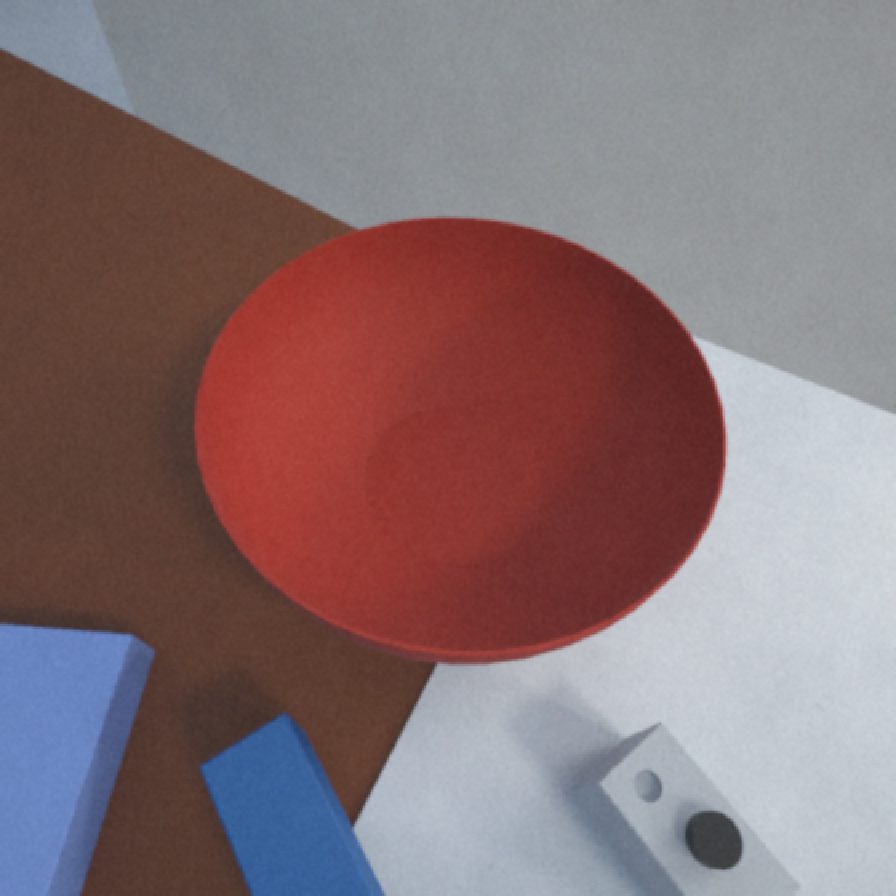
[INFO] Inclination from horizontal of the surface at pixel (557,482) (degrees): 28°
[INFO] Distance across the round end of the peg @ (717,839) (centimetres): 1.6 cm
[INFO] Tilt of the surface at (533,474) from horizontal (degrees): 1°
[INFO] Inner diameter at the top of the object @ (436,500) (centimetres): 20.6 cm
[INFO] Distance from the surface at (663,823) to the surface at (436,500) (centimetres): 16.1 cm
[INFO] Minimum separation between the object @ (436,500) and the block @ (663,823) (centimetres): 3.7 cm
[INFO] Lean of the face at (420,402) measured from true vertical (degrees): 63°
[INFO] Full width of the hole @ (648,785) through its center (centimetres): 1.0 cm
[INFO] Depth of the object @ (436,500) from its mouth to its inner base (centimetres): 7.5 cm
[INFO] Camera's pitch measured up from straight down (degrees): 32°
